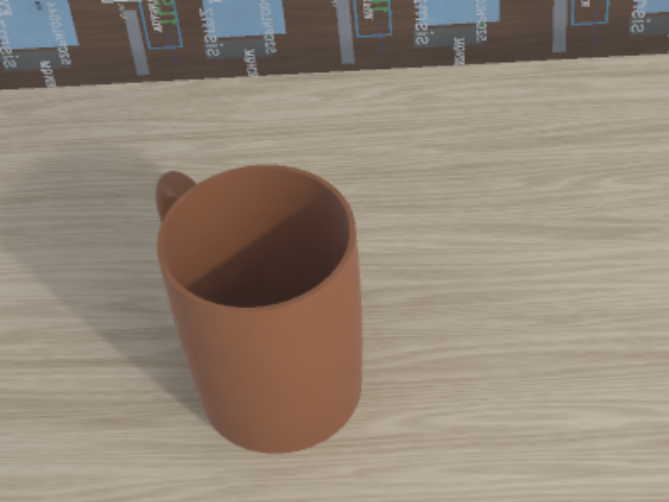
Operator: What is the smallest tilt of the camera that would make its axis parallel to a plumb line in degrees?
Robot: 42°
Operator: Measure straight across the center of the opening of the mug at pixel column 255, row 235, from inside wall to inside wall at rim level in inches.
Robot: 2.8 inches
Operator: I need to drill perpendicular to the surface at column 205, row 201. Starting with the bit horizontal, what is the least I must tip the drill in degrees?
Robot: 0°
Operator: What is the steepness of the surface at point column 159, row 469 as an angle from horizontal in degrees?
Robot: 0°
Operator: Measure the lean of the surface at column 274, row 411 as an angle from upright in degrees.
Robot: 3°
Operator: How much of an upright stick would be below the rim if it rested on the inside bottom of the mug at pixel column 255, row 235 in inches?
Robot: 3.5 inches
